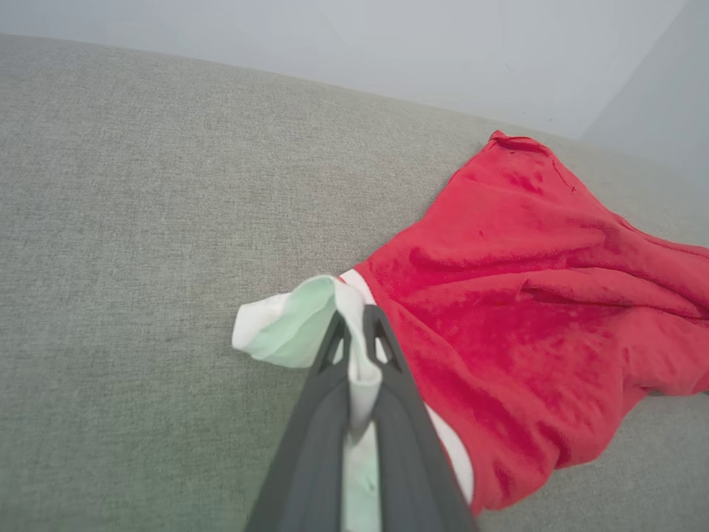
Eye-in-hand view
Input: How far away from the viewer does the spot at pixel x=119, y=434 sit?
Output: Approximately 5.6 inches.
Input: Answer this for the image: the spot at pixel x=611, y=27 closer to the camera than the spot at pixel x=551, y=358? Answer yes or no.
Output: No
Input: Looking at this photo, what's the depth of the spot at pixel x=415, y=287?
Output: The spot at pixel x=415, y=287 sits about 7.6 inches away.
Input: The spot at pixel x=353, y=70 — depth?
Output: 20.6 inches from the camera.
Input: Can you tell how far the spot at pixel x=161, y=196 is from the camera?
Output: Maybe 8.1 inches.
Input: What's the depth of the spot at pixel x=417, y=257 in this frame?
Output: It's roughly 7.7 inches from the lens.
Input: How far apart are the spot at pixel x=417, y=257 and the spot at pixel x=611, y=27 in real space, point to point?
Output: Just about 25.0 inches.
